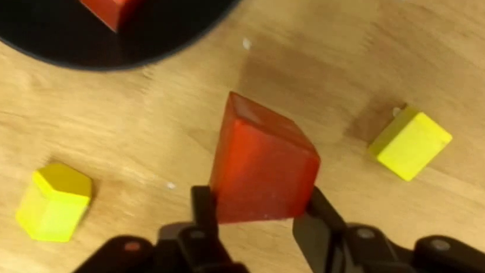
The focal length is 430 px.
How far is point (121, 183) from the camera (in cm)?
30.7
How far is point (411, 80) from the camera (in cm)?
26.7
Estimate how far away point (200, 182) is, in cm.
30.3
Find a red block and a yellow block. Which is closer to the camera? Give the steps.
Red block: pixel (266, 163), depth ≈ 14.6 cm
Yellow block: pixel (412, 139), depth ≈ 26.2 cm
Compare the depths: 14.6 < 26.2
Closer to the camera: red block
